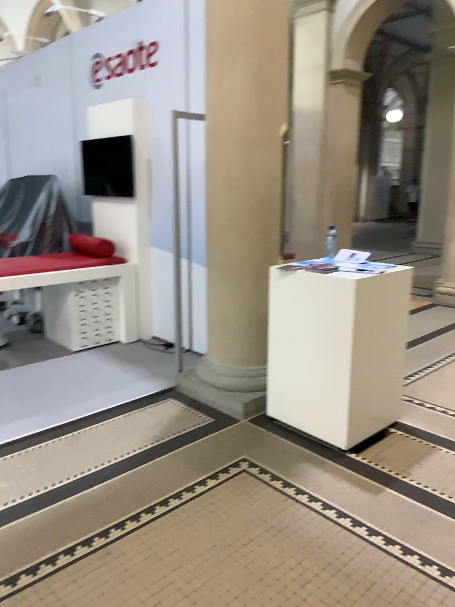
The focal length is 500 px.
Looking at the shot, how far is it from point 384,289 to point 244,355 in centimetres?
107

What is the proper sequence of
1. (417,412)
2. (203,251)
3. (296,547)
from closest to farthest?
(296,547) < (417,412) < (203,251)

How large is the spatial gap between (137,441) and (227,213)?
4.90ft

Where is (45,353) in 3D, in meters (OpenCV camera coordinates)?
(-1.60, 0.50, 4.43)

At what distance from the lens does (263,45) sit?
301 cm

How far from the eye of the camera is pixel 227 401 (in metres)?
3.34

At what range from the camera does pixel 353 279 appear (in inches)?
105

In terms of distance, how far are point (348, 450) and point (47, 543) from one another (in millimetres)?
1610

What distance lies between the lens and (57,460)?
107 inches

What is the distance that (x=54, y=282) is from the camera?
4.17m

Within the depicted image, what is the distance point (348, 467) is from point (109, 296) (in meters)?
2.80

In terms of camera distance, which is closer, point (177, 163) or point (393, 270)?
point (393, 270)

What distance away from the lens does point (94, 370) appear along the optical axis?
4.03m

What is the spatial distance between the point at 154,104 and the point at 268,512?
3491mm

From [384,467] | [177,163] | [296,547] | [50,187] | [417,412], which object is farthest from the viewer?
[50,187]

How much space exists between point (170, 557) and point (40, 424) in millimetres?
1449

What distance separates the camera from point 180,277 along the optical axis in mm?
4457

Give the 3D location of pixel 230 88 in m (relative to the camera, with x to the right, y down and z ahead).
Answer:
(0.02, -1.26, 3.03)

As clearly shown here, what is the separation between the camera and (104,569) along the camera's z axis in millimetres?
1957

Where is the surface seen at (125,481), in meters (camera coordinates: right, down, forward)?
(-0.51, 0.93, 2.54)

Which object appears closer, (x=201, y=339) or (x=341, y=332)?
(x=341, y=332)

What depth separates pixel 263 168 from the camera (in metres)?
3.16

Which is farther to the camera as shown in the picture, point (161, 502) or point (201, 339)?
point (201, 339)
